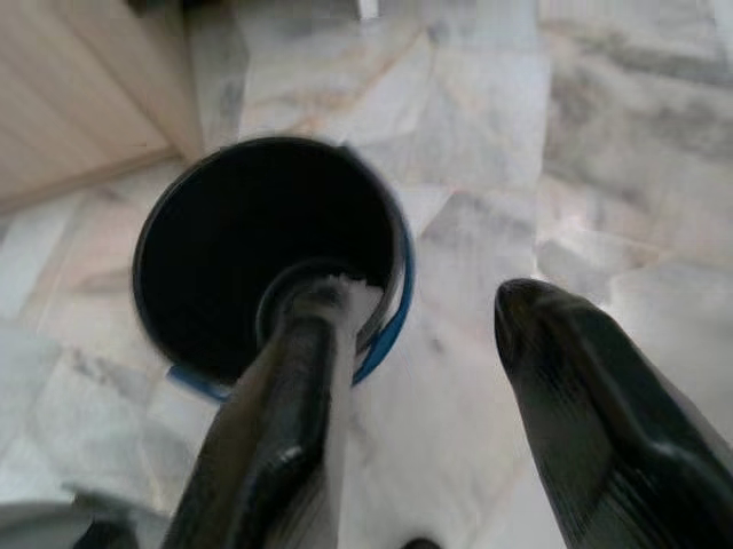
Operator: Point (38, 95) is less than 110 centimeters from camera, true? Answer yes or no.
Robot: yes
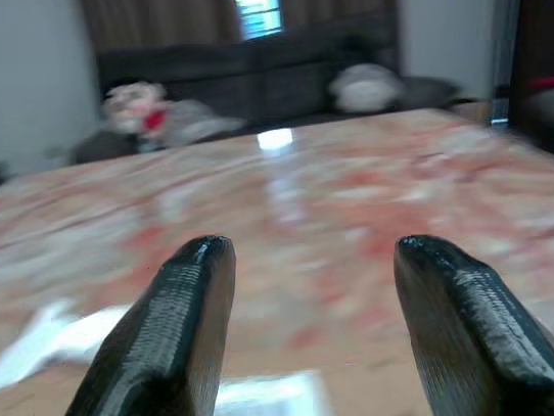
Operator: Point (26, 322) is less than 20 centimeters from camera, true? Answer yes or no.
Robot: no
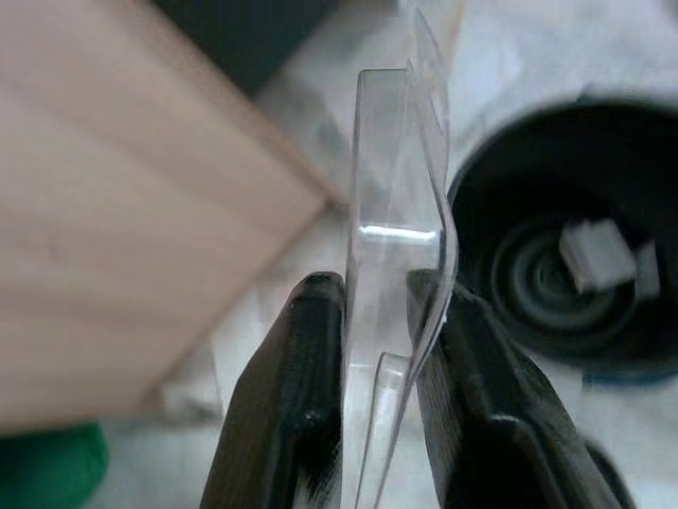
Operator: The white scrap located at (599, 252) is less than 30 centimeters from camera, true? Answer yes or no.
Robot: no
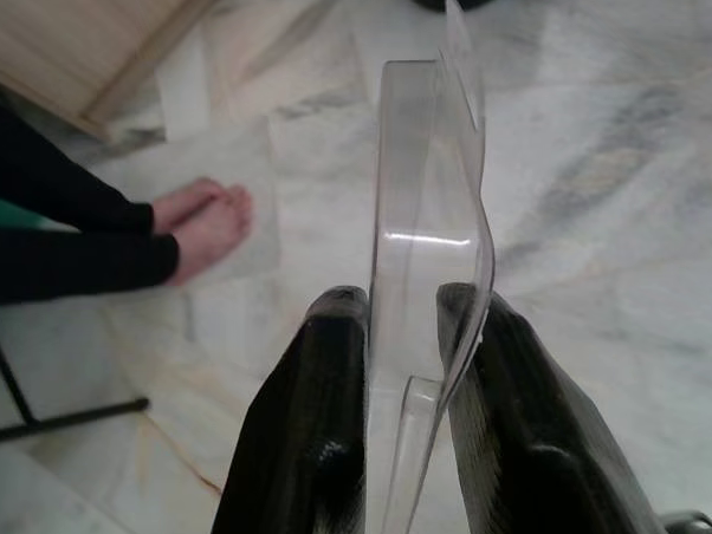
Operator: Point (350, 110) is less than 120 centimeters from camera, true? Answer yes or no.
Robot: yes
